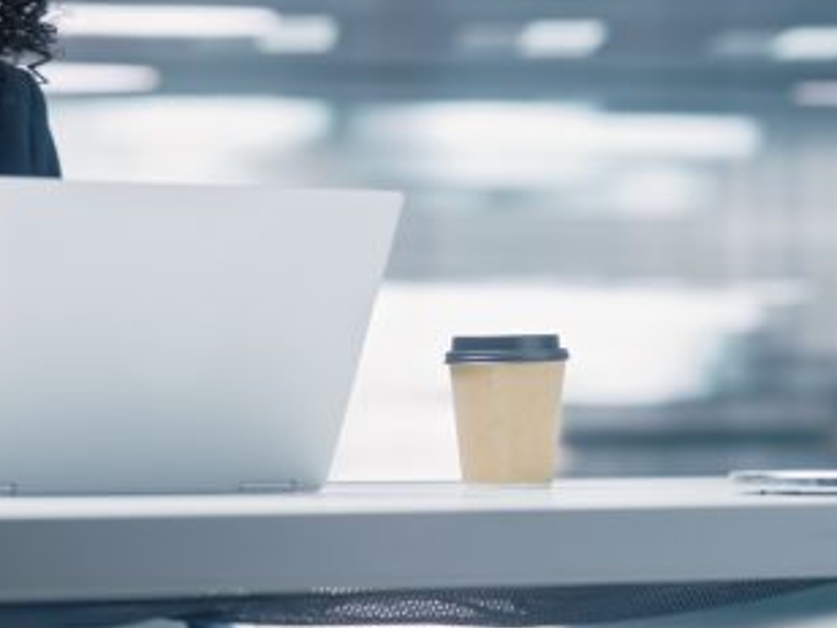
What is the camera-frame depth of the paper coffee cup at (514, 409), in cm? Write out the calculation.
Edges: (507, 334), (507, 484)
Actual size across the line of sight: about 11.7 cm
Size in the image = 484 - 334 = 150 px
Focal length: about 3980 px
Depth = focal length * actual size / size in the image = 3980 * 11.7 / 150 = 310.4 cm
